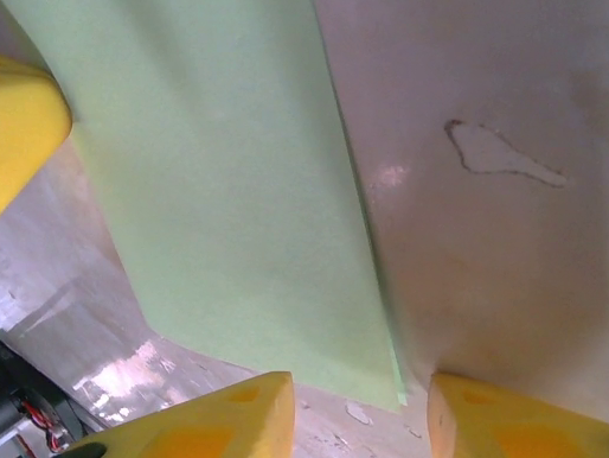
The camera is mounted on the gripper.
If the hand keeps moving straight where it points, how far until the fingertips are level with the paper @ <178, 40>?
Roughly 24 mm ahead of the tips.
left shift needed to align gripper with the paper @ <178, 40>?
Yes.
